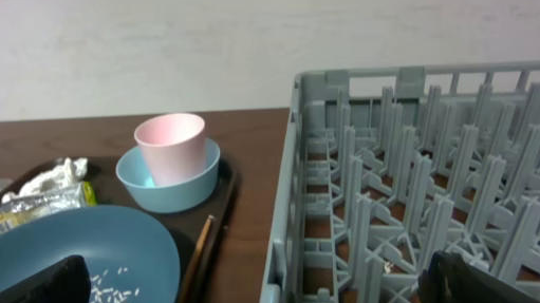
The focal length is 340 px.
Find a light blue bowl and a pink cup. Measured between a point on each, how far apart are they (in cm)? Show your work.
Light blue bowl: pixel (167, 199), depth ~ 36.1 cm
Pink cup: pixel (165, 151), depth ~ 34.2 cm
Difference across the image ~ 5.0 cm
Depth difference = 36.1 - 34.2 = 1.9 cm
Distance = sqrt(difference across the image**2 + depth difference**2) = sqrt(5.0**2 + 1.9**2) = 5.3 cm
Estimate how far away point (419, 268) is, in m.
0.27
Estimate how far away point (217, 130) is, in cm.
55.9
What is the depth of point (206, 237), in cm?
33.7
